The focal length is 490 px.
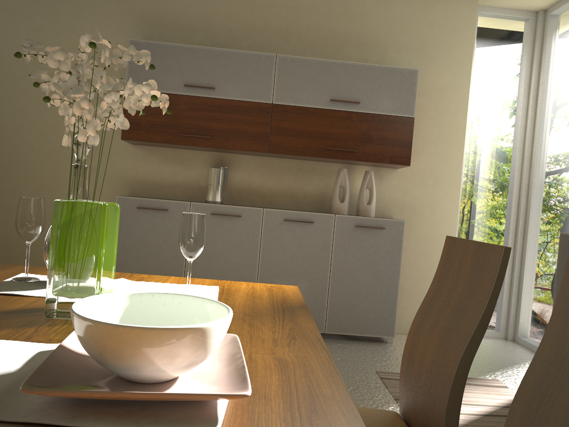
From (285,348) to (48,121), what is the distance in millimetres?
3901

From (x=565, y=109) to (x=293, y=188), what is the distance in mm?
2326

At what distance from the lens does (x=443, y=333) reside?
1.28 metres

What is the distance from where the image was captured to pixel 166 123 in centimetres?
387

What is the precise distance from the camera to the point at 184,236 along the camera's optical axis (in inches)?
51.2

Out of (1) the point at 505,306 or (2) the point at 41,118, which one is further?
(1) the point at 505,306

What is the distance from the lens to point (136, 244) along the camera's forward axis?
3.88 meters

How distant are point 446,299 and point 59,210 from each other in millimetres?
1005

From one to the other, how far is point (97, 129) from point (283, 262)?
2.93m

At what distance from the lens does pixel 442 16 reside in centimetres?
432

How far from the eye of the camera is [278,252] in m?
3.95

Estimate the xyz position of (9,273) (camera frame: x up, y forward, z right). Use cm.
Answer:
(-18, 148, -83)

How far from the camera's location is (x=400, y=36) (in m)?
4.30

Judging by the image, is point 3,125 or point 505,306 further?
point 505,306

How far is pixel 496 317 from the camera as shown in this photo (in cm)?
454

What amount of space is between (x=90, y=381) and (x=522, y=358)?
4.00 meters

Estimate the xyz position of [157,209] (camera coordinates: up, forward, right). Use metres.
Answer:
(0.03, 3.86, -0.99)

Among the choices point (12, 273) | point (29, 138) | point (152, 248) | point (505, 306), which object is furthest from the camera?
point (505, 306)

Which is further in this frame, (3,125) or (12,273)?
(3,125)

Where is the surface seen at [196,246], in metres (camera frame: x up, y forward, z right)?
(-0.09, 1.31, -0.23)

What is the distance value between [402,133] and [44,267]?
304cm

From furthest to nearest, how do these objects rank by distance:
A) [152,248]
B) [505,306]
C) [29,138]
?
[505,306], [29,138], [152,248]

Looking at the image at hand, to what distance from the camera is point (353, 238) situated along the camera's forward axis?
3984 millimetres
